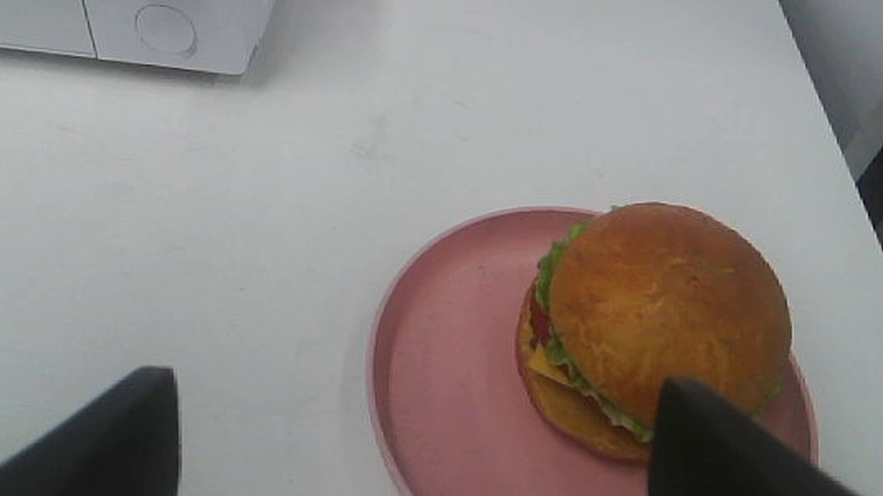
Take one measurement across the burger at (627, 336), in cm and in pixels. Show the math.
Real size ≈ 11.3 cm
Endpoints: (524, 380), (774, 275)
Size in pixels = sqrt((774 - 524)^2 + (380 - 275)^2) = 271 px
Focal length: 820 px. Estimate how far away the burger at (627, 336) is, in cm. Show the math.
Distance = focal length * real size / size in pixels = 820 * 11.3 / 271 = 34.2 cm
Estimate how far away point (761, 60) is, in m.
0.60
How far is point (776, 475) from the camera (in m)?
0.09
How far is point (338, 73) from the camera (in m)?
0.55
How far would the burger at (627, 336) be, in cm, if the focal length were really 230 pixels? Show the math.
Distance = focal length * real size / size in pixels = 230 * 11.3 / 271 = 9.6 cm
